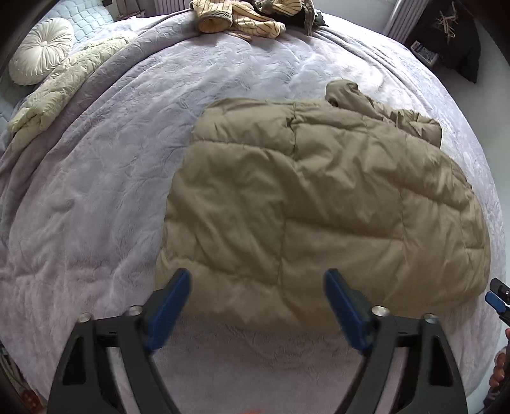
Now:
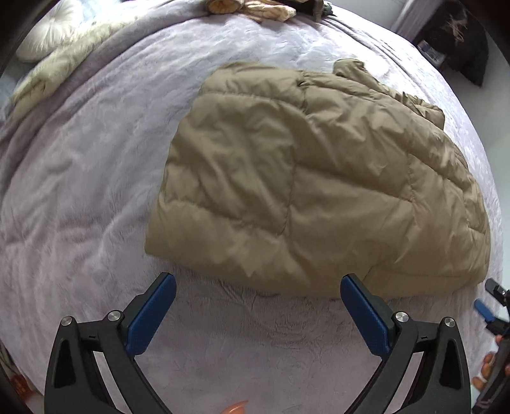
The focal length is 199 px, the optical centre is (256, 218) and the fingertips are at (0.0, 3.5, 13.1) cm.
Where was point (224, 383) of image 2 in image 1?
[231, 404]
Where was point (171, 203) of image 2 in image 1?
[172, 261]
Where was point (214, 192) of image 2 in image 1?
[211, 250]
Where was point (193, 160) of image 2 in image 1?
[189, 218]
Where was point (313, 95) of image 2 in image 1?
[303, 137]
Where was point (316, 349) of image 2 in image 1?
[313, 374]
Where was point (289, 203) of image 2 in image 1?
[281, 257]
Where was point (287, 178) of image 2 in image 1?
[277, 233]
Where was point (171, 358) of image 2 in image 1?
[182, 384]
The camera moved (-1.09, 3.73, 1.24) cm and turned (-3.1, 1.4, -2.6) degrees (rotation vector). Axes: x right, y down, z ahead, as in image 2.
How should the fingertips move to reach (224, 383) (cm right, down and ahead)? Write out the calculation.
Match in image 1: (231, 404)
Lens distortion: too large to triangulate
Estimated depth ≈ 17.0 cm
Right of the camera ≈ -3.7 cm
Down from the camera ≈ 19.5 cm
From the fingertips = (right, down, depth) - fingertips = (-3.7, 19.5, 17.0) - (0.0, 3.5, 13.1) = (-3.7, 16.0, 3.9) cm
Between the fingers? no
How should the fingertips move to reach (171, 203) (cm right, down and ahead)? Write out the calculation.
Match in image 1: (172, 261)
Lens distortion: too large to triangulate
Estimated depth ≈ 15.0 cm
Right of the camera ≈ -6.9 cm
Down from the camera ≈ -1.2 cm
From the fingertips = (right, down, depth) - fingertips = (-6.9, -1.2, 15.0) - (0.0, 3.5, 13.1) = (-6.9, -4.7, 1.9) cm
Between the fingers? no
